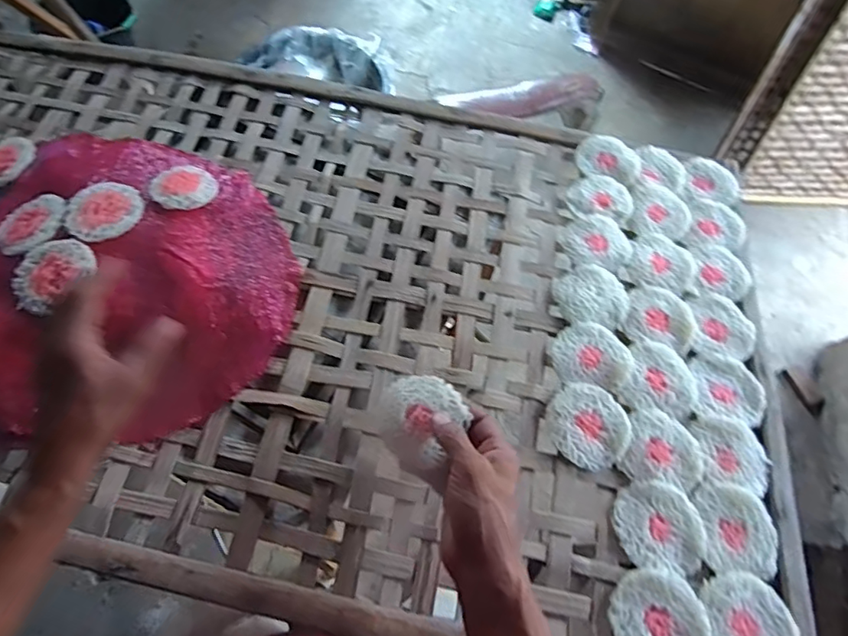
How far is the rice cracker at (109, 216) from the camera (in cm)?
59.3
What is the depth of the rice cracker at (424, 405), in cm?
46.1
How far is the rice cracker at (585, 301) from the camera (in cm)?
58.5
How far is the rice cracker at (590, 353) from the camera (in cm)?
54.7
